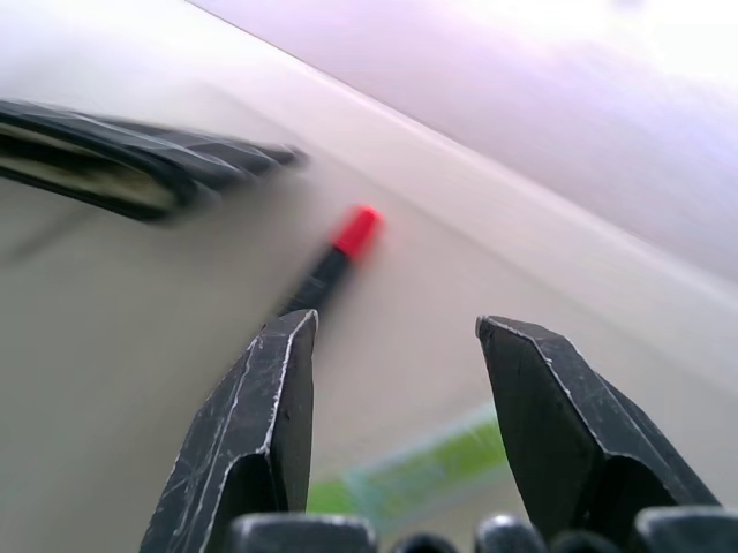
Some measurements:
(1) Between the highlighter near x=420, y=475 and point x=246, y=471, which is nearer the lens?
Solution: point x=246, y=471
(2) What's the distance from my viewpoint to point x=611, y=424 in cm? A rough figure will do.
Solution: 6 cm
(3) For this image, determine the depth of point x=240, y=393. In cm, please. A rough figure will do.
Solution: 7 cm
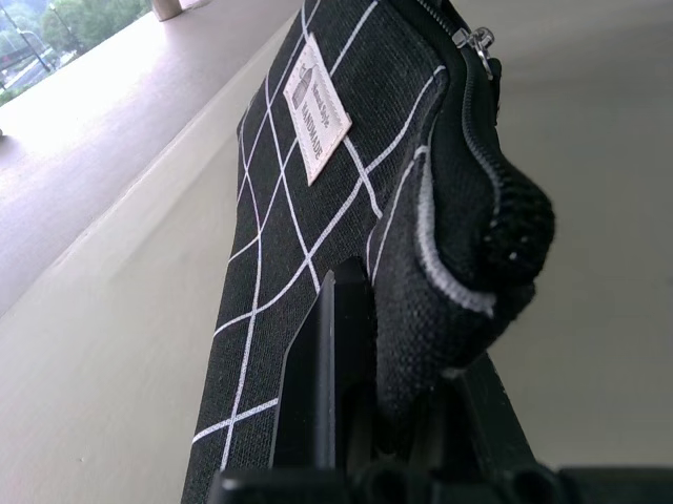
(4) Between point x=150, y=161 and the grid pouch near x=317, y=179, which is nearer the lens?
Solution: the grid pouch near x=317, y=179
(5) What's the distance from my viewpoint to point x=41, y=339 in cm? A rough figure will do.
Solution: 18 cm
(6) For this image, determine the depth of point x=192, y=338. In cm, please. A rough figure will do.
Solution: 16 cm
